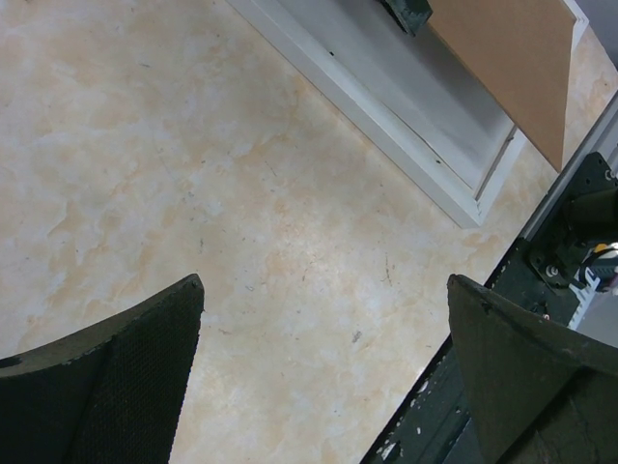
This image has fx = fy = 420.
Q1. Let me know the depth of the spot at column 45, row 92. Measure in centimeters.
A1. 29.8

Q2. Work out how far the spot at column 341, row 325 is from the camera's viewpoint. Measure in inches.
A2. 14.4

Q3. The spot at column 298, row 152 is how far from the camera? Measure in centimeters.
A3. 36.8

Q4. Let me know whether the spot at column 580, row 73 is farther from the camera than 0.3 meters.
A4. Yep

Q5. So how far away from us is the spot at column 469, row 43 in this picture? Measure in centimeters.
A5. 30.9

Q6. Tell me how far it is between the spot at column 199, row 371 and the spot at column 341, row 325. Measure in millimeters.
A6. 124

